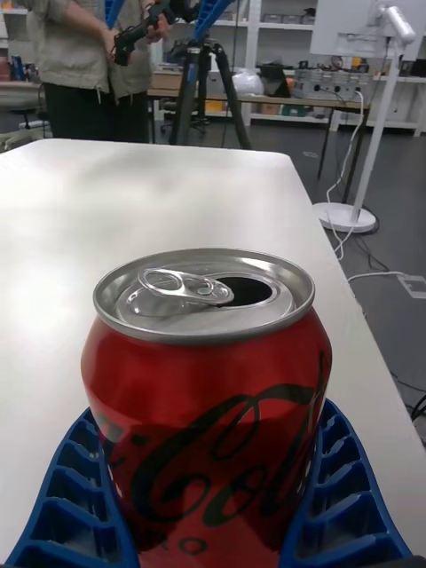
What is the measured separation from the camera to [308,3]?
12.939 ft

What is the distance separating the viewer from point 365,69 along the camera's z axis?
2.483 m

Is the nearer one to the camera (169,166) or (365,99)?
(169,166)

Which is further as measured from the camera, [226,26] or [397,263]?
[226,26]

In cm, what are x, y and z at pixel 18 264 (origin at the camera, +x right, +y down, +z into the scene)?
(-19.5, -2.1, 35.0)

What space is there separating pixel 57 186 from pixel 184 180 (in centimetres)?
20.7

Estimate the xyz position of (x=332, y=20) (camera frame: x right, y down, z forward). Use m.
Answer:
(0.665, -1.461, 1.904)

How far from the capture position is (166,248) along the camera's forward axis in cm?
39.2

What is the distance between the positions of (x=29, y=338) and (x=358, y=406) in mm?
236

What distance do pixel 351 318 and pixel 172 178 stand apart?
1.407ft

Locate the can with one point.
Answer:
(206, 399)

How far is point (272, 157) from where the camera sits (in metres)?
0.784

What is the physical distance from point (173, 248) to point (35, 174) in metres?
0.373

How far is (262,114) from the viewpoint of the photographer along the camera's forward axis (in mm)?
5368

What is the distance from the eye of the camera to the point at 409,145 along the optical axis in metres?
4.682

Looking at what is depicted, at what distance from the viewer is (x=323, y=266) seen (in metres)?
0.372

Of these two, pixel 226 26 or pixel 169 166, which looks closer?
pixel 169 166

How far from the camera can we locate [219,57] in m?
1.224
